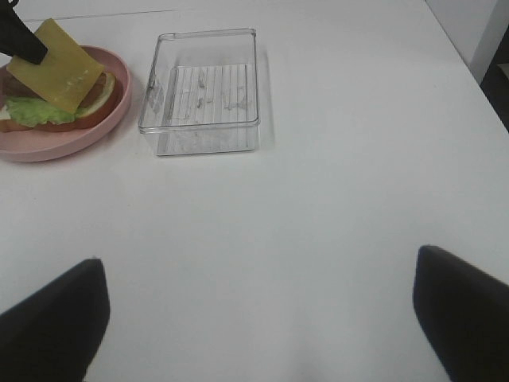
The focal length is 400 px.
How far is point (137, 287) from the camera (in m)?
0.360
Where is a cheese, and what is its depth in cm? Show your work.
Location: (67, 72)
Edge pixels: (36, 93), (77, 45)
Apparent size = sqrt((77 - 36)^2 + (93 - 45)^2) = 63 px
True size: about 7.7 cm
Depth = focal length * true size / apparent size = 400 * 7.7 / 63 = 48.9 cm
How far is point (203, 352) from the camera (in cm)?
32.1
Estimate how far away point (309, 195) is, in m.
0.413
